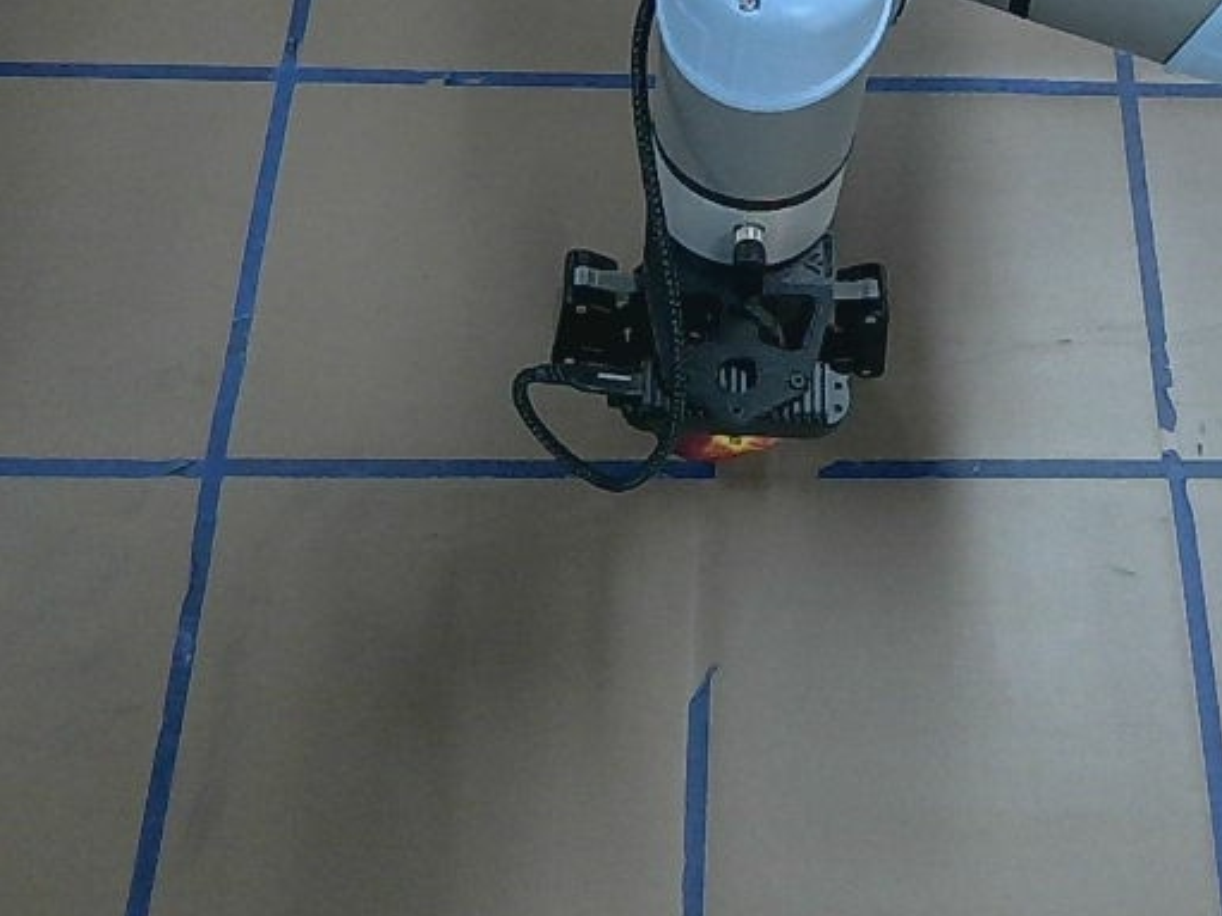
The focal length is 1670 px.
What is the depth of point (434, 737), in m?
0.781
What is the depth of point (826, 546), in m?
0.834
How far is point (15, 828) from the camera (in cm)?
75.2
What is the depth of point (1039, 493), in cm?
85.9
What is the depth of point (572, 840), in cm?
76.2
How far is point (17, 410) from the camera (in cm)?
85.3
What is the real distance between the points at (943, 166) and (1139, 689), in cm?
30.7
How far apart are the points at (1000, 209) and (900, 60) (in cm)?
11.2
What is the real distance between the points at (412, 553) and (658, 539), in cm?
12.2
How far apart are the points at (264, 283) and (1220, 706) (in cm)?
54.1
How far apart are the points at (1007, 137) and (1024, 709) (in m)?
0.323
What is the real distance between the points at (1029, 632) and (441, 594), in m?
0.288
